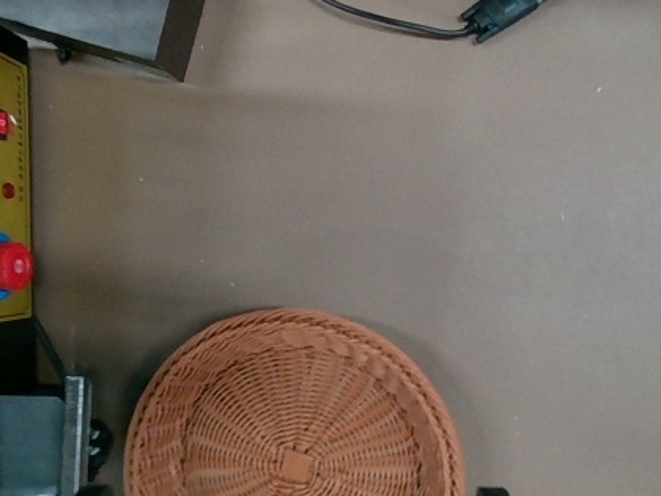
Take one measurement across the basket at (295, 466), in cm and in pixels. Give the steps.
Physical span ~ 28.9 cm
Opposite edges: (125, 476), (461, 476)
Span in the image = 461 - 125 = 336 px
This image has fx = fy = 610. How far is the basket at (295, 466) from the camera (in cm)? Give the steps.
Depth = focal length * physical span / span in the image = 610 * 28.9 / 336 = 52.5 cm
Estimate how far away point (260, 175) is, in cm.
55.4
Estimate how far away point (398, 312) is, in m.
0.551
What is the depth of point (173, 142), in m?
0.559
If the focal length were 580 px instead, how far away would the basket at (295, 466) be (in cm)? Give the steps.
Depth = focal length * physical span / span in the image = 580 * 28.9 / 336 = 49.9 cm
